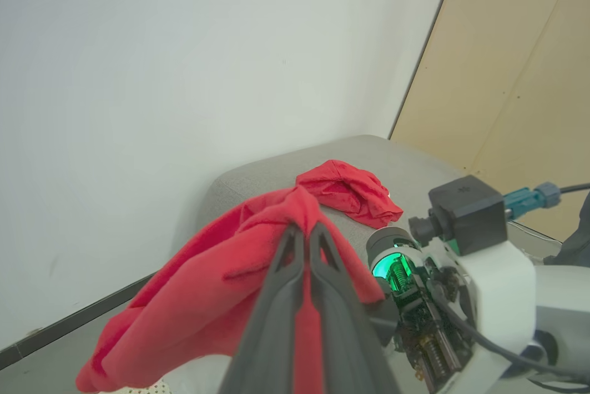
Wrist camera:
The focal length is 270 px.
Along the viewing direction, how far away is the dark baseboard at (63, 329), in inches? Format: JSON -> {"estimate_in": 20.8}
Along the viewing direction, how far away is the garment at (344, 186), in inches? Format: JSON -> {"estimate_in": 21.3}
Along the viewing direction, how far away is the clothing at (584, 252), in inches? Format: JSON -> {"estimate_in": 34.0}
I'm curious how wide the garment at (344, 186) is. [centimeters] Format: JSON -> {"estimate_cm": 8.9}
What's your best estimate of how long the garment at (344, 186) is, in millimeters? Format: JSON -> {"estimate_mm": 201}
